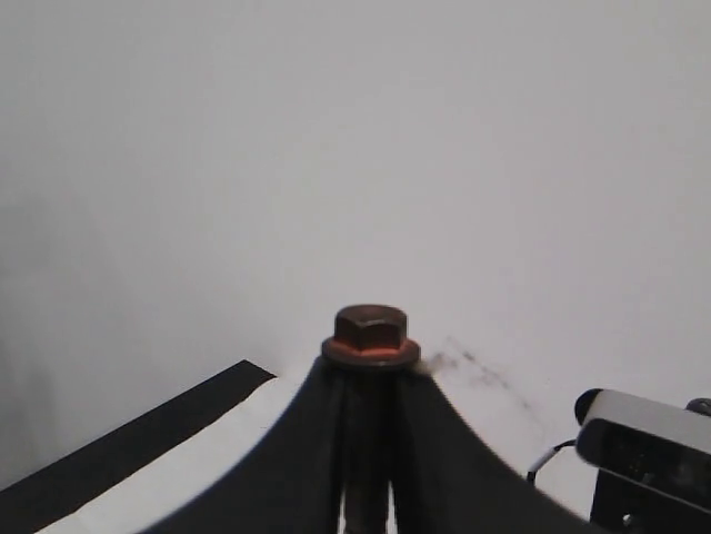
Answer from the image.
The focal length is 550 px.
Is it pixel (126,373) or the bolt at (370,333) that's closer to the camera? the bolt at (370,333)
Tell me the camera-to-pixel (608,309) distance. approx. 59.0 cm
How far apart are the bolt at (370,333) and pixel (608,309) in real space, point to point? approx. 55.4 cm
